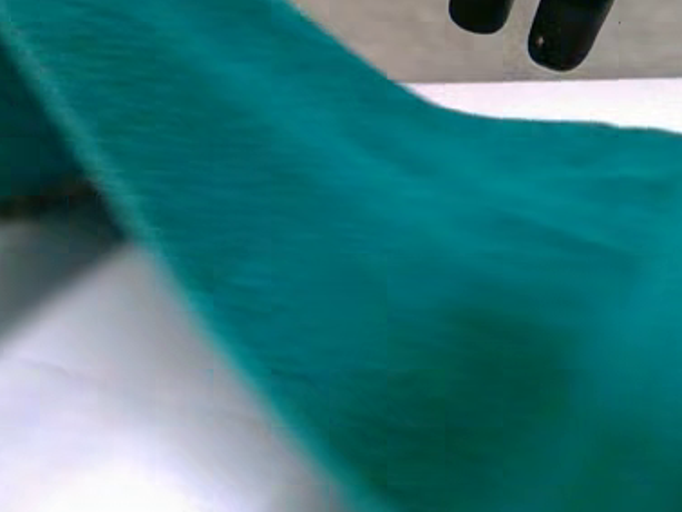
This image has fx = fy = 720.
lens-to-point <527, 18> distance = 673 millimeters
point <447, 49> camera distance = 719 millimeters
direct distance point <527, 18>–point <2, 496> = 604 millimeters
